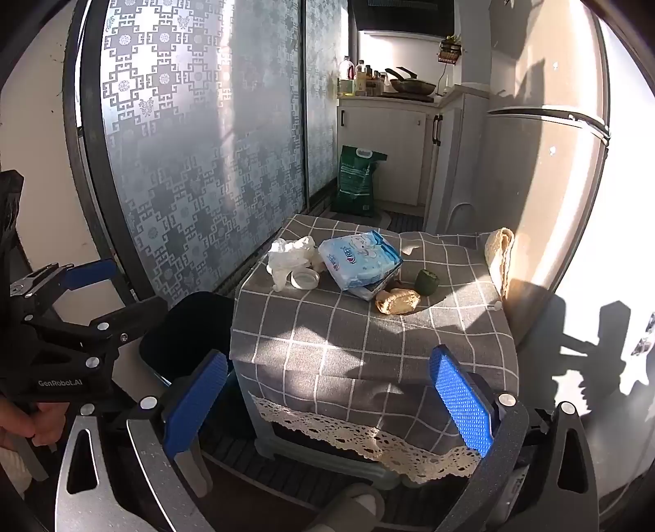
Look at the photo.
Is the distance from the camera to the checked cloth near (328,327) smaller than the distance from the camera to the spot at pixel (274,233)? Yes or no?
Yes
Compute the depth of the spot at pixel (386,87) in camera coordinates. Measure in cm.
135.0 cm, roughly.
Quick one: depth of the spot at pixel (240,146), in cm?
The spot at pixel (240,146) sits about 68.2 cm away.
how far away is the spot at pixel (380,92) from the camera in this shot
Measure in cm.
It's roughly 127.8 cm from the lens.
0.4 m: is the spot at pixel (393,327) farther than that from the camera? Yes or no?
No
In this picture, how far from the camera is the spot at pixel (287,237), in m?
The spot at pixel (287,237) sits about 0.321 m away.
